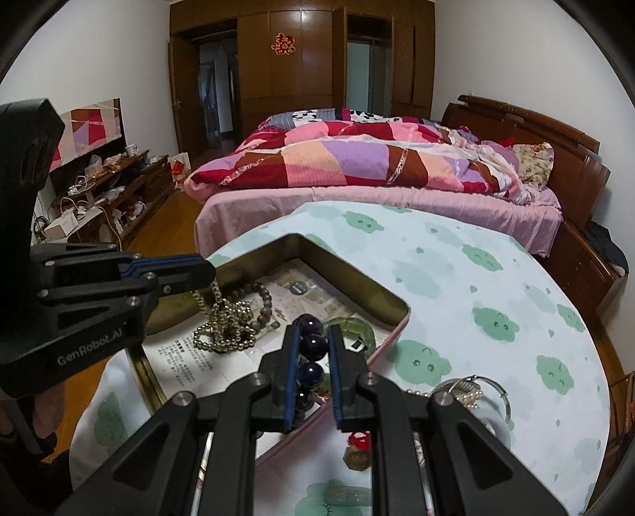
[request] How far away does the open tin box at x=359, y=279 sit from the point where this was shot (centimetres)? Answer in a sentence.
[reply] The camera is separated from the open tin box at x=359, y=279 by 21.6 cm.
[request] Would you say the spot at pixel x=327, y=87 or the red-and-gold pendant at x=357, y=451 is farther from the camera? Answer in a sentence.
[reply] When the spot at pixel x=327, y=87 and the red-and-gold pendant at x=357, y=451 are compared by camera distance, the farther is the spot at pixel x=327, y=87.
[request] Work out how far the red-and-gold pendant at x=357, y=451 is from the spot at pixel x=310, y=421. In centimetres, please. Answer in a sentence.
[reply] A straight line from the red-and-gold pendant at x=357, y=451 to the spot at pixel x=310, y=421 would be 5.7 cm long.
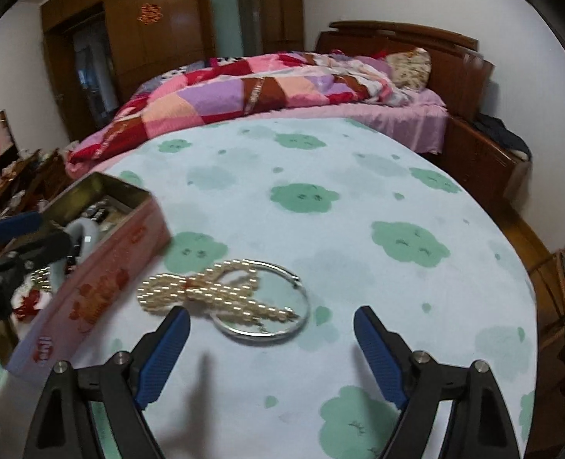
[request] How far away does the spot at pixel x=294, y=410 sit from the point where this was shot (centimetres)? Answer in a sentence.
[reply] The camera is separated from the spot at pixel x=294, y=410 by 9.8 cm.
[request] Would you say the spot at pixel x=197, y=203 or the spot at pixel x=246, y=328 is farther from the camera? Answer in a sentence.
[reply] When the spot at pixel x=197, y=203 and the spot at pixel x=246, y=328 are compared by camera distance, the farther is the spot at pixel x=197, y=203.
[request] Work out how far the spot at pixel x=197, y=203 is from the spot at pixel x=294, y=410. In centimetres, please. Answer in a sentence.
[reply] A straight line from the spot at pixel x=197, y=203 to the spot at pixel x=294, y=410 would be 20.1 cm long.
